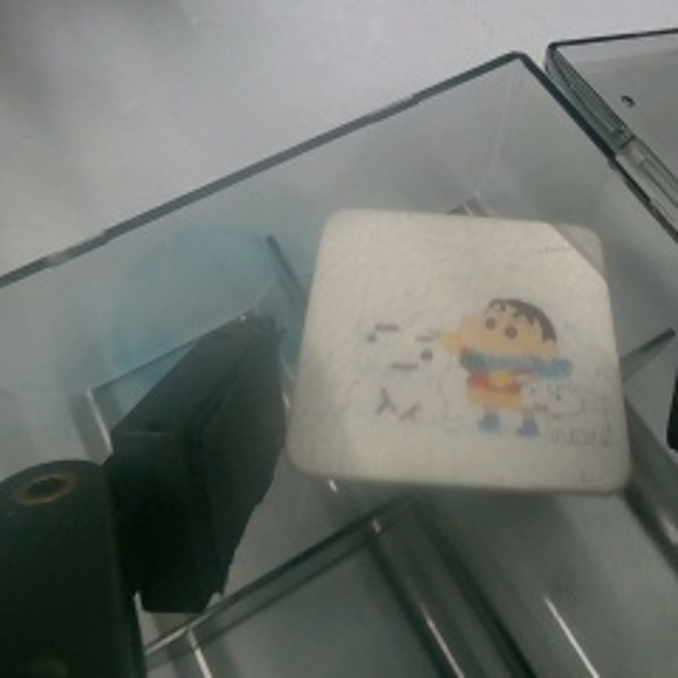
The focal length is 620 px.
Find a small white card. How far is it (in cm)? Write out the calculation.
Position in the image: (461, 377)
Endpoints: (303, 341), (616, 360)
Size in the image = sqrt((616 - 303)**2 + (360 - 341)**2) = 314 px
Real size ~ 5.5 cm
Distance from the camera = focal length * real size / size in the image = 620 * 5.5 / 314 = 10.9 cm
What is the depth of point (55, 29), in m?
0.180
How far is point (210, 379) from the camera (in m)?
0.071
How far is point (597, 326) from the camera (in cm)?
11.3
